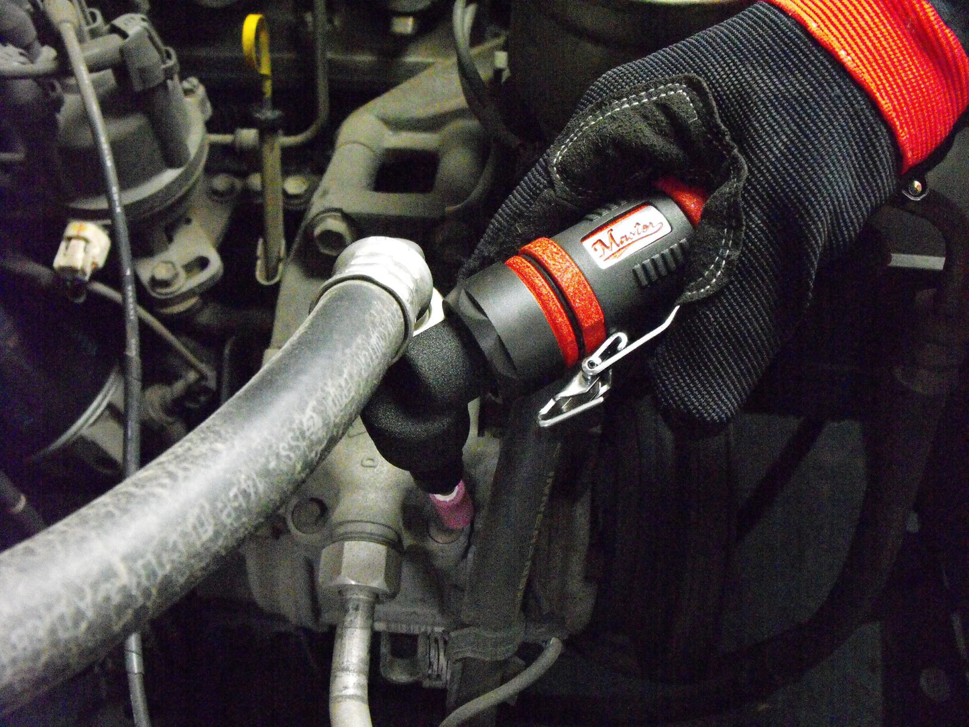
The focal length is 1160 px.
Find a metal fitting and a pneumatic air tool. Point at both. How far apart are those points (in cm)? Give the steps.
Metal fitting: pixel (389, 275), depth ≈ 36.9 cm
Pneumatic air tool: pixel (537, 330), depth ≈ 38.0 cm
Offset across the image ≈ 5.1 cm
Depth offset = 38.0 − 36.9 = 1.1 cm
Distance = √(offset across the image² + depth offset²) = √(5.1² + 1.1²) = 5.2 cm
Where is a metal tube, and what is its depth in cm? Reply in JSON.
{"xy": [271, 208], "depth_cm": 59.0}
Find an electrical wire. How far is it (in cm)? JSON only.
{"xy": [158, 332], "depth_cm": 57.5}
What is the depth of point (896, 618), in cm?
64.1
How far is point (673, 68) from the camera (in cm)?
40.9
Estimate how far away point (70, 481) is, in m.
0.576
